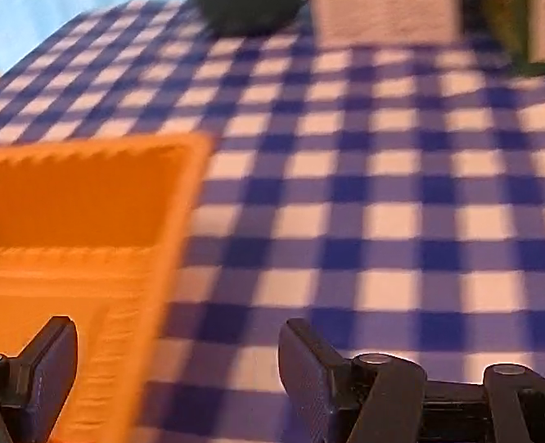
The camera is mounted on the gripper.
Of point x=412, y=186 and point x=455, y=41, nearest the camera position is point x=412, y=186.
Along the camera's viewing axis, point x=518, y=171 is 38 cm out.
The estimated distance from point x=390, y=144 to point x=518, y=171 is 9 cm.
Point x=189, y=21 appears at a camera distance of 68 cm.
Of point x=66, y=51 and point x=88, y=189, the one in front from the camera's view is point x=88, y=189.
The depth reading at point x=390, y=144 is 42 cm.
